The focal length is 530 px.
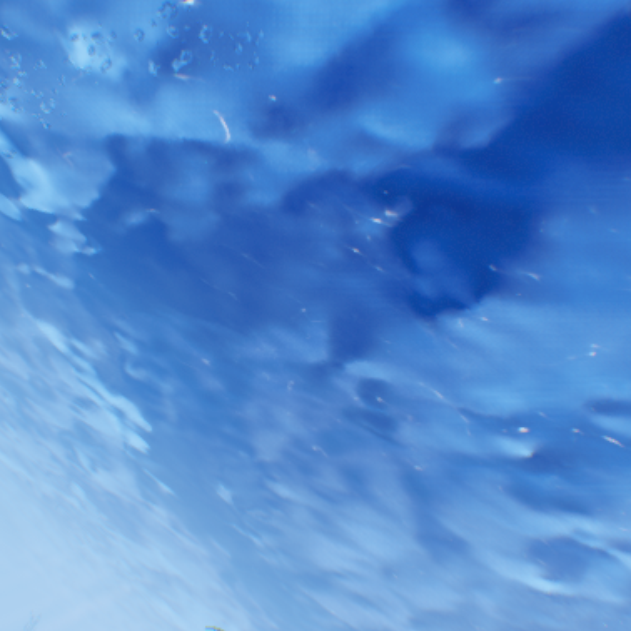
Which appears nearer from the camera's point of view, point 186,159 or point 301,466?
point 186,159

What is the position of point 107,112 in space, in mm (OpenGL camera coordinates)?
(-3771, 3640, -9305)

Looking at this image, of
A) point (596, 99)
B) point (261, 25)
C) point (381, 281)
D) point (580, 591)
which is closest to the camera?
point (596, 99)

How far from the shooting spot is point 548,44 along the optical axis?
5805mm

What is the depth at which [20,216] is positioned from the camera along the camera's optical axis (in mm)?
12909

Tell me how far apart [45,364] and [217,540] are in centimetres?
921

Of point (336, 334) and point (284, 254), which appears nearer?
point (284, 254)

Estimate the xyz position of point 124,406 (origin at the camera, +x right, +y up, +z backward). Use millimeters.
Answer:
(-6307, -2999, -16873)

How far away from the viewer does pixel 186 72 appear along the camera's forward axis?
803 cm

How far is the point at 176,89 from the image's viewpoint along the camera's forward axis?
8299mm

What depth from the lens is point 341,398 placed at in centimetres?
1103

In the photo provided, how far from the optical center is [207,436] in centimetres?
1515

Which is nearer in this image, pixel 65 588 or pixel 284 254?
pixel 284 254

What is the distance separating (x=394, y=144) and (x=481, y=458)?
598 cm

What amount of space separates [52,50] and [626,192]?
9.13 meters

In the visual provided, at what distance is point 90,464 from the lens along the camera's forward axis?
22612 mm

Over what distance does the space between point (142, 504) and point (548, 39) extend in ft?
72.6

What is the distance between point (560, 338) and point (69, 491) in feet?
90.2

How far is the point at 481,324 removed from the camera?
27.3 feet

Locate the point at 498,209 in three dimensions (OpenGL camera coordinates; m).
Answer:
(2.28, 1.34, -7.11)

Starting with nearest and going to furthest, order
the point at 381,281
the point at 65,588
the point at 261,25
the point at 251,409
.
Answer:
1. the point at 261,25
2. the point at 381,281
3. the point at 251,409
4. the point at 65,588

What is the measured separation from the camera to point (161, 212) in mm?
10251

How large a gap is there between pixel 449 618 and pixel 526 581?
3.73 meters
